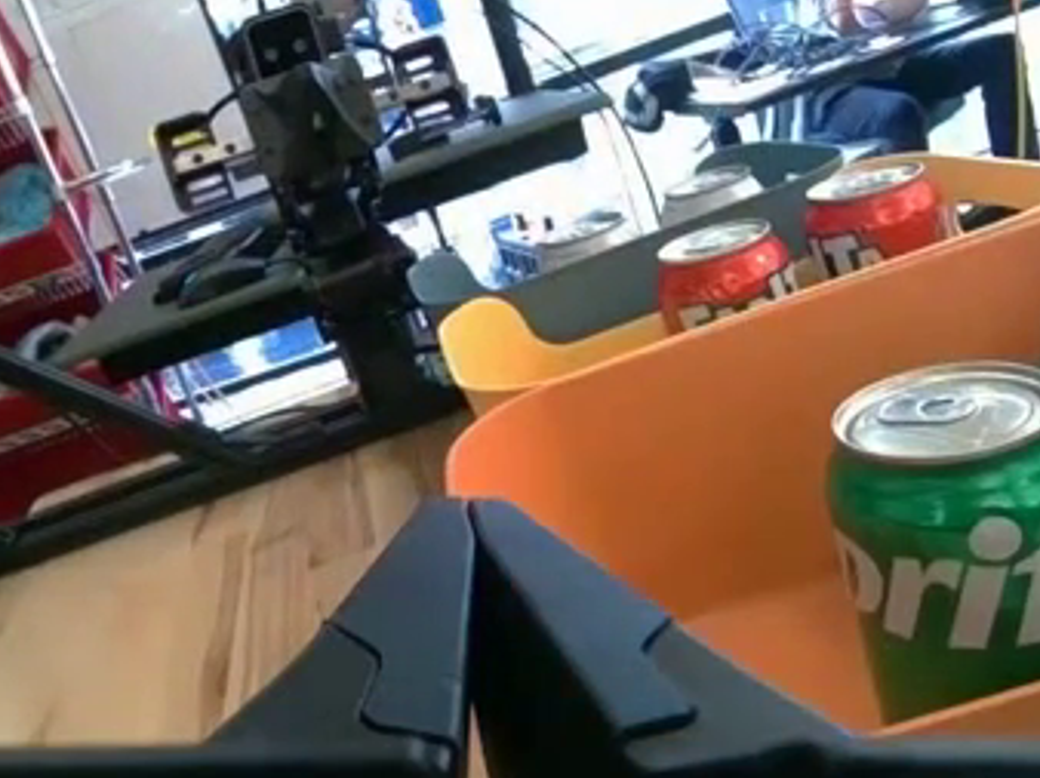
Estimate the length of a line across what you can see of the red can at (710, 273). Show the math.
Real size: about 5.8 cm
Edges: (660, 290), (782, 249)
Size in the image = sqrt((782 - 660)^2 + (290 - 249)^2) = 129 px
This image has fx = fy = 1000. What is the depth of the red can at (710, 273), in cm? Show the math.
Depth = focal length * real size / size in the image = 1000 * 5.8 / 129 = 45.0 cm
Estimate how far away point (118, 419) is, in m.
0.759
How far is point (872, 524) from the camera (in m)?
0.253
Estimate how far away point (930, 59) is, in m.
2.612
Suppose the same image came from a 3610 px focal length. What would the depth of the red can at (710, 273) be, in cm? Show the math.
Depth = focal length * real size / size in the image = 3610 * 5.8 / 129 = 162.3 cm
